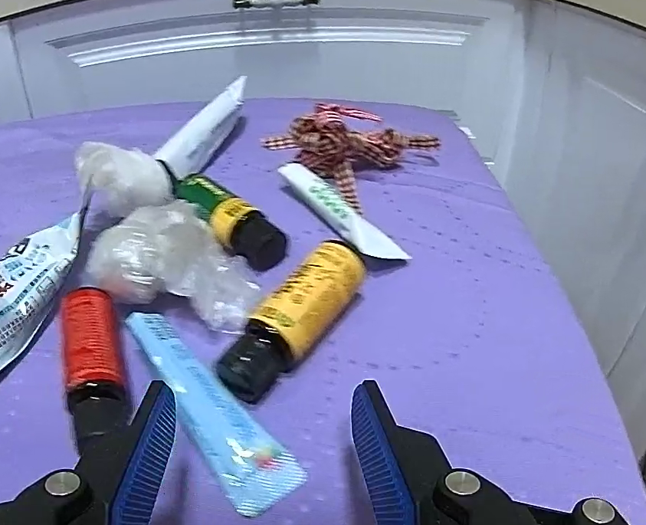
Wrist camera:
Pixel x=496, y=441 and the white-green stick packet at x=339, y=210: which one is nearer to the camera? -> pixel x=496, y=441
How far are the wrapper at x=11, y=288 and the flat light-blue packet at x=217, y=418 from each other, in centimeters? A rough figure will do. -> 11cm
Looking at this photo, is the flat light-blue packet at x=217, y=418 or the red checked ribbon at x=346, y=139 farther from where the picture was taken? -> the red checked ribbon
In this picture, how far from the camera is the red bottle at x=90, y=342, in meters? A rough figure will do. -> 0.15m
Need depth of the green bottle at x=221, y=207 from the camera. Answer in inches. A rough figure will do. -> 9in
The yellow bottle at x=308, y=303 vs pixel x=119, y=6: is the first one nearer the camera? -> yes
